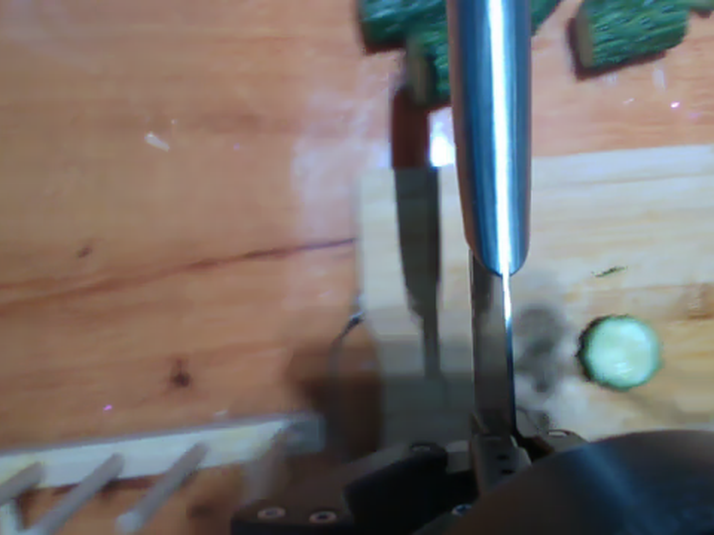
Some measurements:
Determine whether the surface at (405, 409) is positioned at a distance of less than 19 cm from the camera. (yes/no) -> No
What's the depth of the surface at (390, 45) in this frame? Tell me briefly. -> 37.2 cm.
How far does the camera sit from the surface at (659, 103)? Answer in a sentence. -> I'd estimate 36.8 cm.
Please tell me the depth of the surface at (6, 498) as seen from the camera. Answer in a sentence. -> I'd estimate 33.4 cm.
depth from camera for the surface at (213, 91)
Tell me briefly. -> 37.5 cm from the camera.
